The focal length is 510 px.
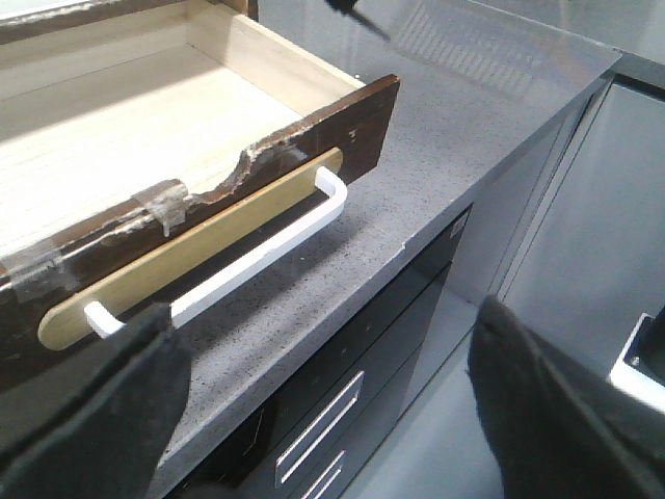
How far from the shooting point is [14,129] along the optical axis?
35.8cm

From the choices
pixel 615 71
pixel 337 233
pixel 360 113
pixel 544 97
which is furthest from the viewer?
pixel 615 71

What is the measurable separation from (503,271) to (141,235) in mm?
1147

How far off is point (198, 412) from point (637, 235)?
0.977 meters

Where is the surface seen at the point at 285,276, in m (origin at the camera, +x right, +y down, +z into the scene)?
(-0.042, 0.044, 0.448)

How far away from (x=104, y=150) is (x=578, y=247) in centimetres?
104.3

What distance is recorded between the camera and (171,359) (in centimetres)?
9.7

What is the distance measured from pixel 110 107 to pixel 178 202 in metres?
0.193

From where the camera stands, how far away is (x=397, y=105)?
68.0cm

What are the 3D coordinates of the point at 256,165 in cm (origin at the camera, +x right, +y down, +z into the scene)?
(-4.2, -3.3, 27.4)

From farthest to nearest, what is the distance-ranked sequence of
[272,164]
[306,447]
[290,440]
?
[306,447] > [290,440] > [272,164]

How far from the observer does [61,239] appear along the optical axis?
210 millimetres

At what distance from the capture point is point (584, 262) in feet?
3.725

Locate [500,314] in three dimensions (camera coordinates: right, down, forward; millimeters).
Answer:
(31, 16, 96)

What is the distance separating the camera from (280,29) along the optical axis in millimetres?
828

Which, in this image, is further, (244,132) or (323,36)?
(323,36)

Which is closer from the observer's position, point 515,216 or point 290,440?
point 290,440

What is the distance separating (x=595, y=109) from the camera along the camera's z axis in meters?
0.949

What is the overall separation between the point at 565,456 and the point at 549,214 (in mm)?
1143

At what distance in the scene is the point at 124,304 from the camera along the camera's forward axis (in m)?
0.246

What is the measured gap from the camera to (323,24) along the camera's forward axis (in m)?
0.854

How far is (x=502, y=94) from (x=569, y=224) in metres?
0.504
